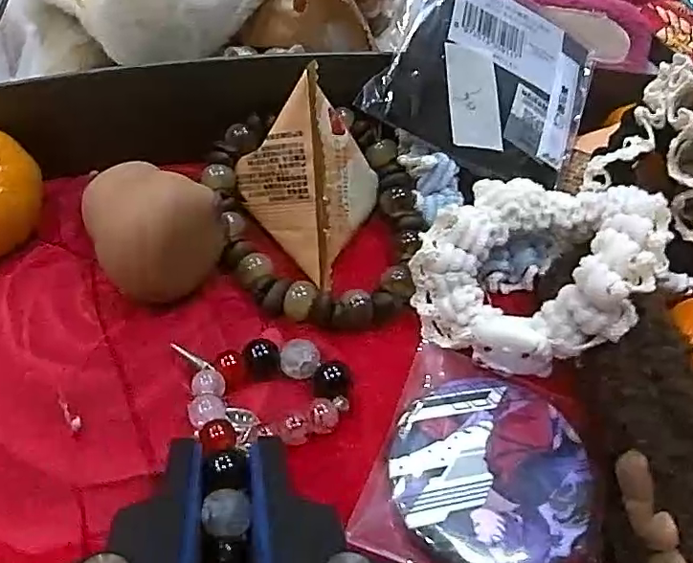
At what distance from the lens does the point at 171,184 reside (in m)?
0.14

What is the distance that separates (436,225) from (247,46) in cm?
9.9

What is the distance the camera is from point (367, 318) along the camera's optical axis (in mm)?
157

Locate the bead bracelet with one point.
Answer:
(270, 375)

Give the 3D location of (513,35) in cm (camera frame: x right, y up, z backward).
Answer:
(6.1, 8.4, -18.6)

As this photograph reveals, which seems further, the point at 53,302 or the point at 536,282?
the point at 536,282

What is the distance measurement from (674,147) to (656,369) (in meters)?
0.07

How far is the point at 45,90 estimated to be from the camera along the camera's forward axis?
0.493 feet

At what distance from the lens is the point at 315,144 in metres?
0.16

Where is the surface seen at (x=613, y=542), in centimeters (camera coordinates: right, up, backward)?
(6.8, -6.1, -12.3)

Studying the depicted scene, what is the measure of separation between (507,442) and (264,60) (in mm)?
126

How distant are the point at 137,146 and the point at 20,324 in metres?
0.07

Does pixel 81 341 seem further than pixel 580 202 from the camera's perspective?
No

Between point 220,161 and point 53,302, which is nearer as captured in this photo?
point 53,302

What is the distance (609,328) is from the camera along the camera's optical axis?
0.13 metres

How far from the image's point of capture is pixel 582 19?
0.818ft

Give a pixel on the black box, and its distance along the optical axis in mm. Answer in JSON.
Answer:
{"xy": [145, 98], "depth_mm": 164}

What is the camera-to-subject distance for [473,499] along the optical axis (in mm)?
128

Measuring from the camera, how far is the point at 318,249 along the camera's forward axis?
0.16 m
